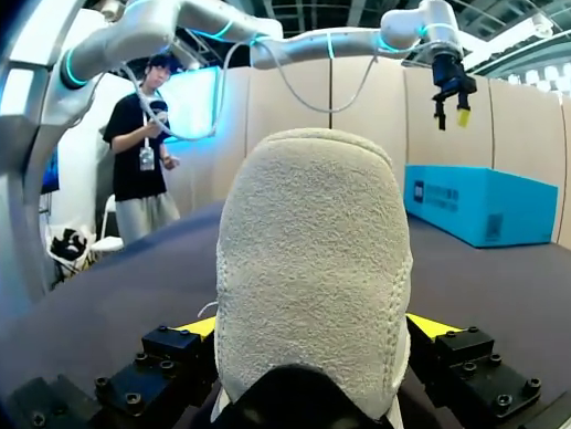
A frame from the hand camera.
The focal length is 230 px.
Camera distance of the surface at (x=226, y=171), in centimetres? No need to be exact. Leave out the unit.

195

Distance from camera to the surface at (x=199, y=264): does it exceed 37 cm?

No.

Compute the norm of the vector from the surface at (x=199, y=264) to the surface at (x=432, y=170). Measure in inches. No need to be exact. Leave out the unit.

20

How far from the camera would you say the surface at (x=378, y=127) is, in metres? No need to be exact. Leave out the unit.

1.59

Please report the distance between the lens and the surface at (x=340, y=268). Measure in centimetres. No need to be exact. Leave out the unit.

5

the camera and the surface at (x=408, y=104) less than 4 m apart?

Yes.

